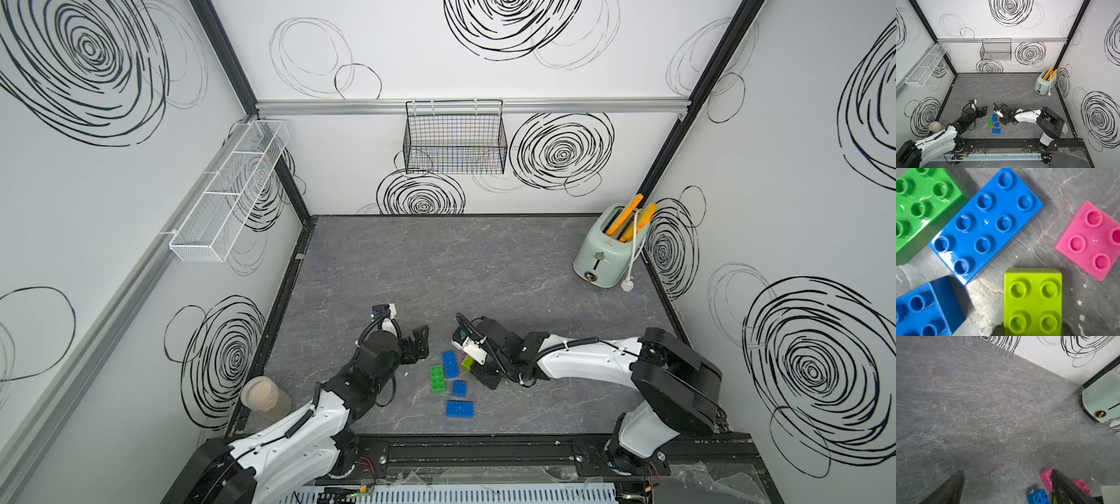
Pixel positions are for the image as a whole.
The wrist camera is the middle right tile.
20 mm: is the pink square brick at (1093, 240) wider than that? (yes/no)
Yes.
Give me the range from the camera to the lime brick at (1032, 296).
Roughly 89 mm.
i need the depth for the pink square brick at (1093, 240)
Roughly 92 mm.
